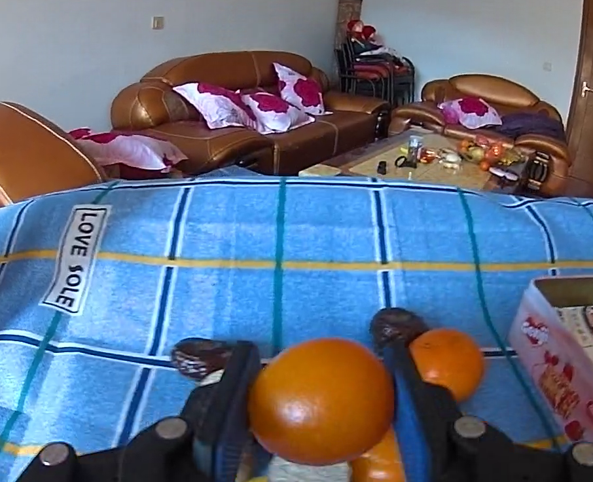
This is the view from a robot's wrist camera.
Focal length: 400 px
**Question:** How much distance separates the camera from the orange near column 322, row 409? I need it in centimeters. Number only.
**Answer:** 8.8

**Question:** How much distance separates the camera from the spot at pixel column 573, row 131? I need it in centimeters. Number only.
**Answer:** 327.4

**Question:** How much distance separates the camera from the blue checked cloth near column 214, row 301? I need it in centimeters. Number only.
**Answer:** 26.7

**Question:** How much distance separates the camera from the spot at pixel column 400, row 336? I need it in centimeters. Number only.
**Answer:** 23.0

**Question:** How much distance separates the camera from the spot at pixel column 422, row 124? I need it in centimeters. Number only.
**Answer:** 312.7

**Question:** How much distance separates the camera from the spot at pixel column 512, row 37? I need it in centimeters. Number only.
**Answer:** 323.6

